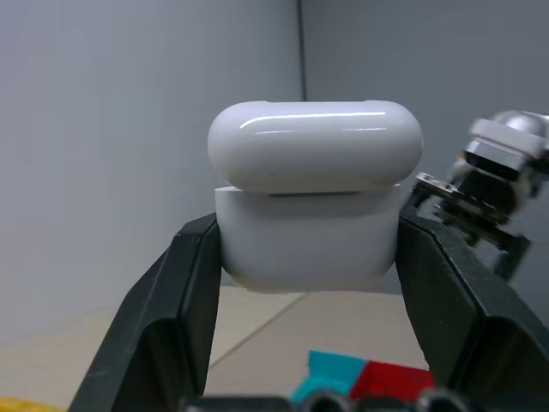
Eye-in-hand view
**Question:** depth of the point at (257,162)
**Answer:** 7.3 centimeters

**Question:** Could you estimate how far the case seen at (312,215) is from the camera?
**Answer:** 8.6 centimeters

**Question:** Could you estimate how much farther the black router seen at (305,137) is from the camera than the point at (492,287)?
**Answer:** not in this picture

